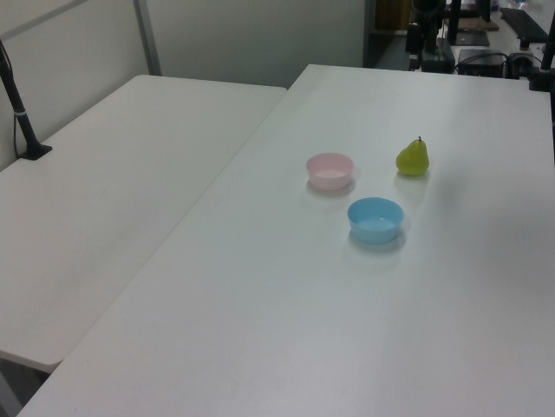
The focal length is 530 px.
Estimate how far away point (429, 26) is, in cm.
109.7
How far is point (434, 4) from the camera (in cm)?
105.9
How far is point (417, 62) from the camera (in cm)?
112.7
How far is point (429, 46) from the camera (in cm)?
119.0
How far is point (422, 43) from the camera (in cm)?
110.4
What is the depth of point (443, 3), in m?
1.07
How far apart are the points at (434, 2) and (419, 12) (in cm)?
3.4
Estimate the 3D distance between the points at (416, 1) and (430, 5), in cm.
2.9
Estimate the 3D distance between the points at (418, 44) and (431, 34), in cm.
11.7
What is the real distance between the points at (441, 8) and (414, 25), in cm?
6.6
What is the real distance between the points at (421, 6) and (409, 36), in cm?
6.1
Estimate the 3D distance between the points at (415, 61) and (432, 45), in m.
0.10
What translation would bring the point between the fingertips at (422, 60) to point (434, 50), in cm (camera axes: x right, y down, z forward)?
3.0, -2.7, 1.8
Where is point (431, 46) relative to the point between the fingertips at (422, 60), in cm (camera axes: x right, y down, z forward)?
2.4, -3.5, 1.5
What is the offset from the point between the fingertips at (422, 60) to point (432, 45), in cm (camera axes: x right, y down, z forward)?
2.5, -3.7, 1.3
